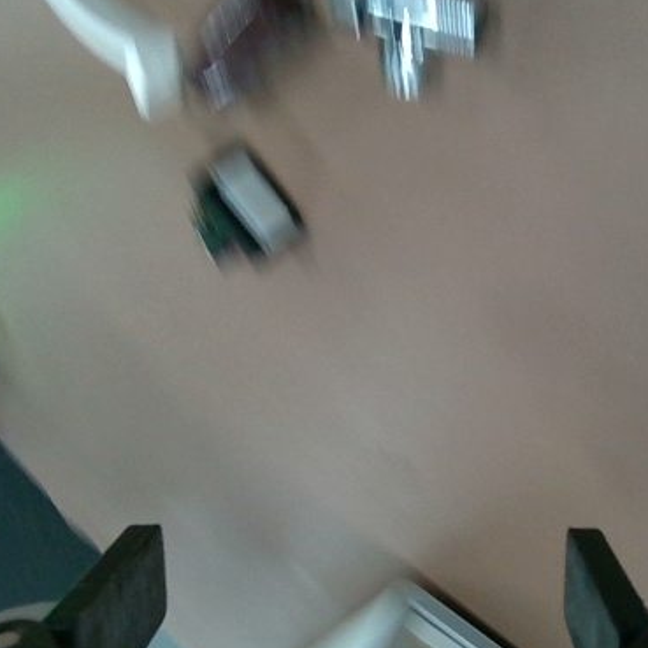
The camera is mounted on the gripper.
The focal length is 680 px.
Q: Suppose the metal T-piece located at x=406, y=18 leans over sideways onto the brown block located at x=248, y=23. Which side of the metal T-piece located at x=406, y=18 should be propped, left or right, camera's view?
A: left
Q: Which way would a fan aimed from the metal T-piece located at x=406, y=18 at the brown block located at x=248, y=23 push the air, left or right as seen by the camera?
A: left
